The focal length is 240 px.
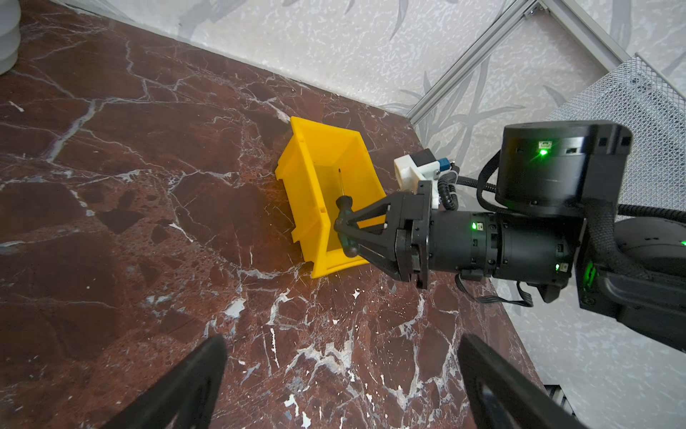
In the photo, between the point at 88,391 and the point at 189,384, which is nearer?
the point at 189,384

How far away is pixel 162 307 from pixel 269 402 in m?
0.127

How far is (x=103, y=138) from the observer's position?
9.47 inches

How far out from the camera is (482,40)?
593 mm

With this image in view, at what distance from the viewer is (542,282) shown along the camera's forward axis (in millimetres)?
200

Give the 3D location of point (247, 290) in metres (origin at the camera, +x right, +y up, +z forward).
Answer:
(-0.100, -0.078, 0.256)

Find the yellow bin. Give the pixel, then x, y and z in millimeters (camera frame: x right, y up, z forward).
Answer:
(307, 174), at (-39, 41, 274)

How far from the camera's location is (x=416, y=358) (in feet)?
1.132

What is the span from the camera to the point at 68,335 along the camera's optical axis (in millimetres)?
173

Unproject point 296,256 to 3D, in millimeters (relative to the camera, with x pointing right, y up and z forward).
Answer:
(-58, -52, 307)

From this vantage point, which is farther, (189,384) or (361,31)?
(361,31)

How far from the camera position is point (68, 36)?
10.36 inches

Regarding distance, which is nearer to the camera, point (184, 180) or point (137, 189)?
point (137, 189)

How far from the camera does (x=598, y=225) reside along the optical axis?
164mm

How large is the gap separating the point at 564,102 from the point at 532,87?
0.073 m

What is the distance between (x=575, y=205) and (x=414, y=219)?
0.110 meters

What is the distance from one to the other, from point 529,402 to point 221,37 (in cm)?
52.6

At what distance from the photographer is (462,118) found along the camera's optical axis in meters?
0.670
